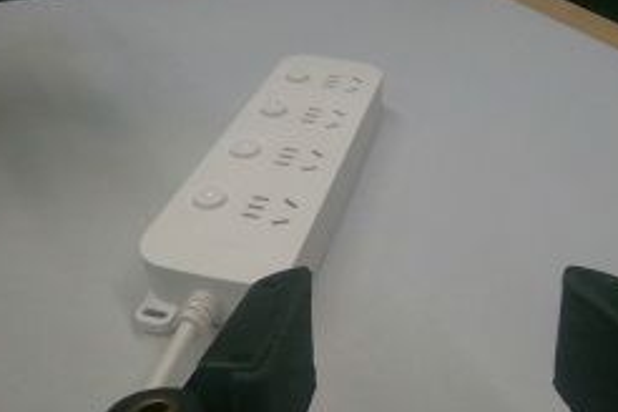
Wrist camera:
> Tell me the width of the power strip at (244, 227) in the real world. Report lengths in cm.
8
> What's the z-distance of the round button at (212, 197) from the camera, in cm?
25
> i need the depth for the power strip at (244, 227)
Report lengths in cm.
24
